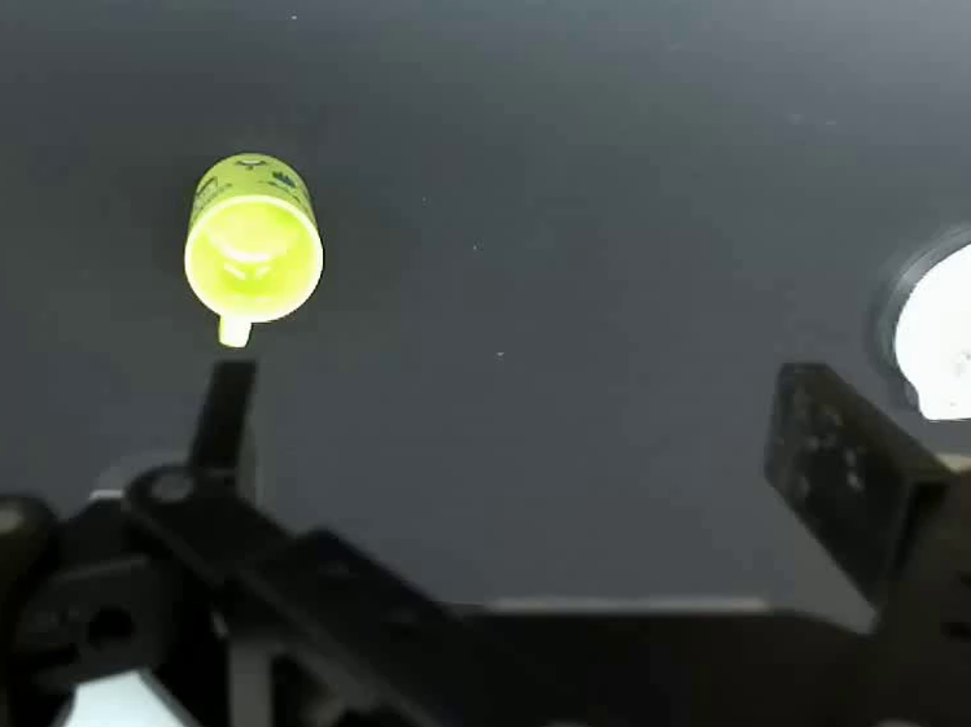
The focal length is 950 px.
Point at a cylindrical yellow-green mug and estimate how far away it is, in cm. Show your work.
Position in the image: (254, 239)
Edge pixels: (211, 167), (289, 313)
Apparent size = √((289 - 211)² + (313 - 167)²) = 166 px
Real size ≈ 11.5 cm
Distance from the camera = focal length · real size / apparent size = 950 · 11.5 / 166 = 65.8 cm
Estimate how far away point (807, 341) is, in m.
0.788
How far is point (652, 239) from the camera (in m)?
0.730
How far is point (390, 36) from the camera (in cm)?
64.1
